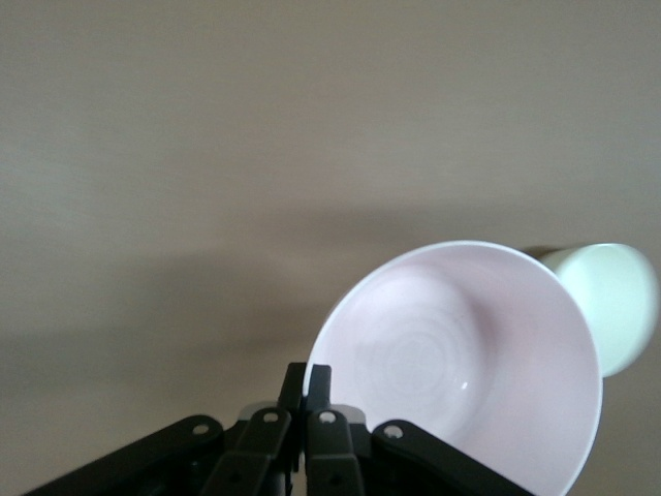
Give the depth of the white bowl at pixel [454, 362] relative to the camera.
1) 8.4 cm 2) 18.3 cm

2)

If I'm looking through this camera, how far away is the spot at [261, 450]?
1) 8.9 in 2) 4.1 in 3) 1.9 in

2)

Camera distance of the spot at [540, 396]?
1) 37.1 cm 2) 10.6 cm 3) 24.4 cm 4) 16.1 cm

4)

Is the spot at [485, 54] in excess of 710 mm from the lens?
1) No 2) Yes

1)

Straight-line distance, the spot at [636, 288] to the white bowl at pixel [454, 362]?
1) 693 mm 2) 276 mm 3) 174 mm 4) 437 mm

2)

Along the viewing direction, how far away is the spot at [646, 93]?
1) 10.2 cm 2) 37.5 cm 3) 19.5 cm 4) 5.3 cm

2)

